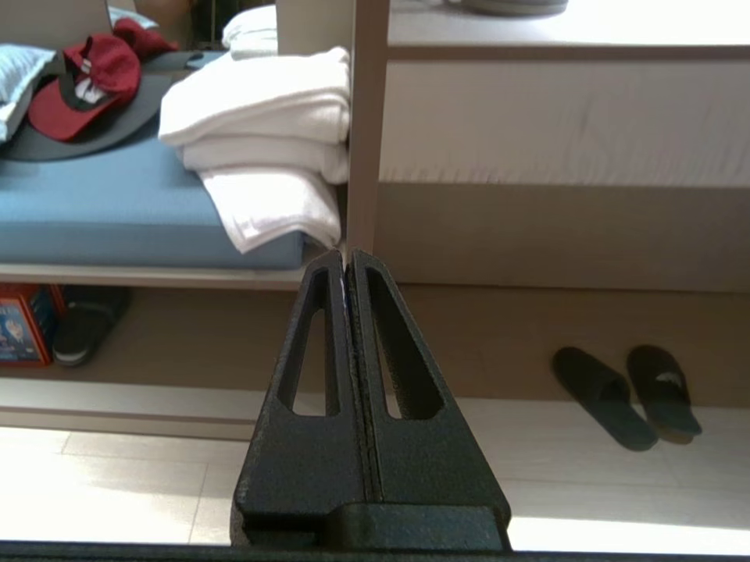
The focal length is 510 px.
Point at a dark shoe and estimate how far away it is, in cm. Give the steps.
Location: (87, 324)
Edge pixels: (58, 318), (112, 330)
Size in the image = sqrt((112 - 58)^2 + (330 - 318)^2) = 55 px
Actual size: about 11.7 cm
Distance = focal length * actual size / size in the image = 510 * 11.7 / 55 = 108.5 cm
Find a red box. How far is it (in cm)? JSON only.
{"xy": [5, 324], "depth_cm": 104.6}
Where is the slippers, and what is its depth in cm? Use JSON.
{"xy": [626, 398], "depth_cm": 108.0}
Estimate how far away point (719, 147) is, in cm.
59.4
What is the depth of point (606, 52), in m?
0.543
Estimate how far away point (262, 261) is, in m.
0.785
